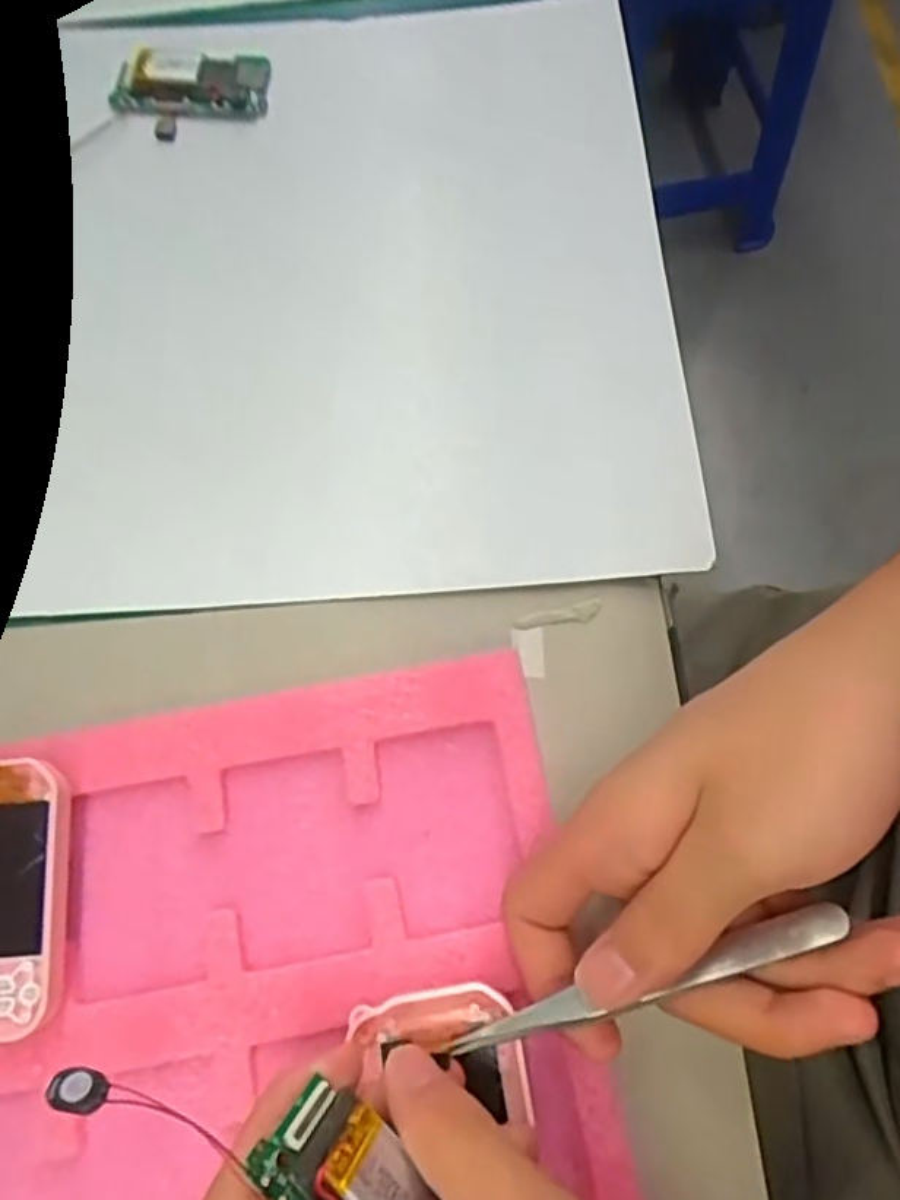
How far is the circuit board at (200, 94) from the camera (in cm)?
39.4
